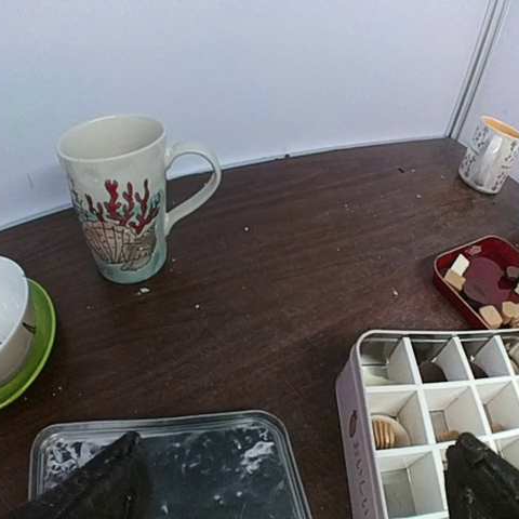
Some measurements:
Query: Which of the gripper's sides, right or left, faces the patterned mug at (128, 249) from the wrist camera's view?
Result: Left.
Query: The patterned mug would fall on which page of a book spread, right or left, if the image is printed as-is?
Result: Left.
